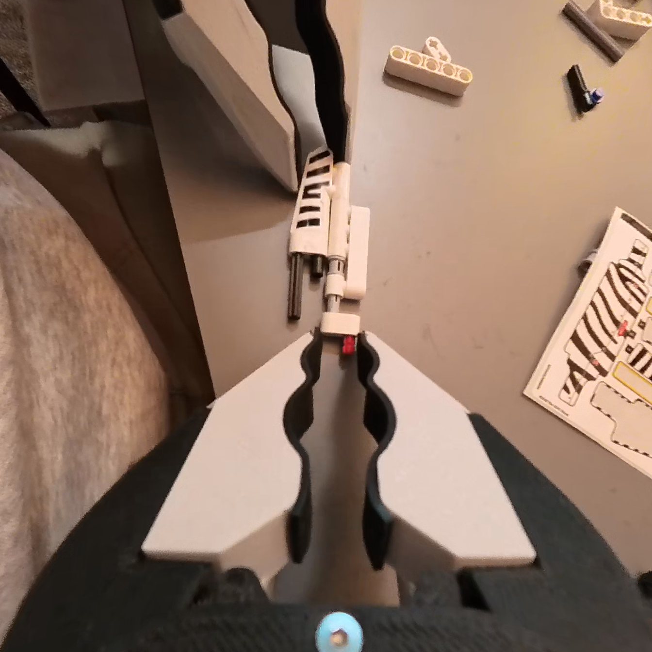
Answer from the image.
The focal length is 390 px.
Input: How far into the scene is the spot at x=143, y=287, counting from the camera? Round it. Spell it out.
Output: Twenty-three centimetres
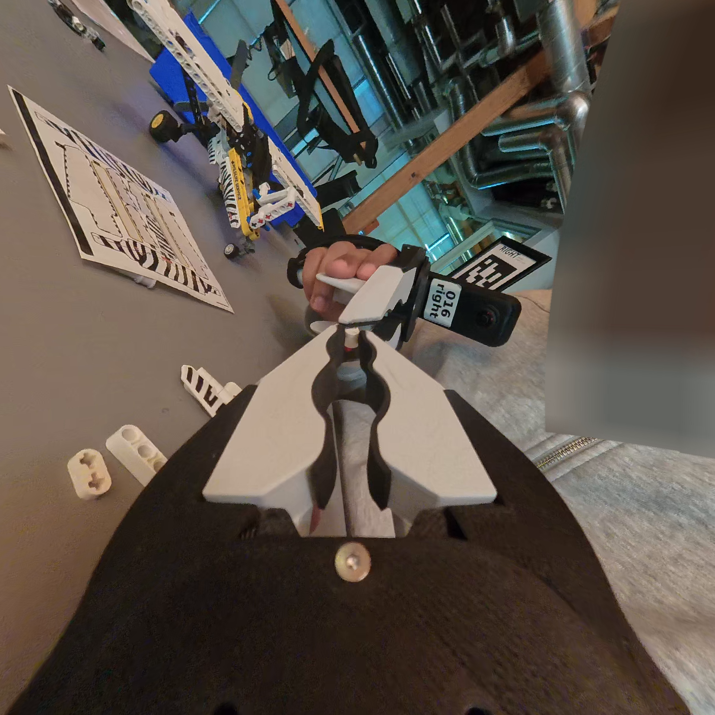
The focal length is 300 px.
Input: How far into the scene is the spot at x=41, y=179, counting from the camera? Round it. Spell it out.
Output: Sixteen centimetres
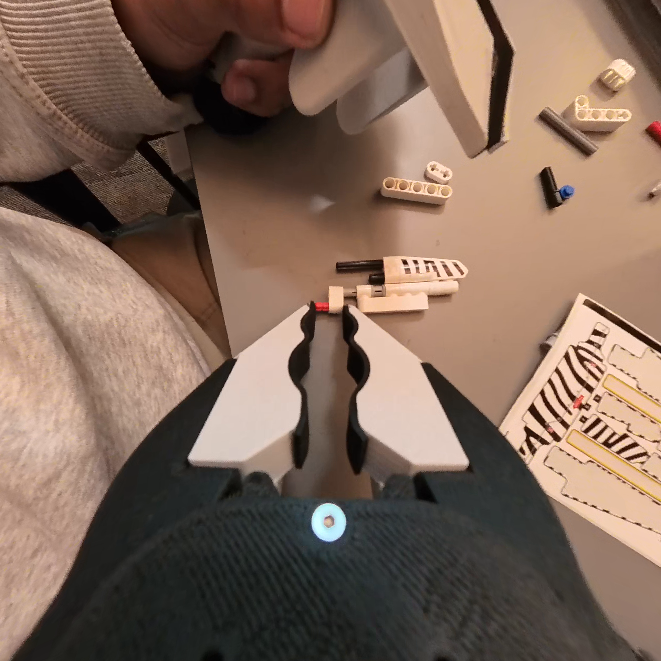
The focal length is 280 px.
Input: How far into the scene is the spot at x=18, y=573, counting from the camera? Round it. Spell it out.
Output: Twelve centimetres
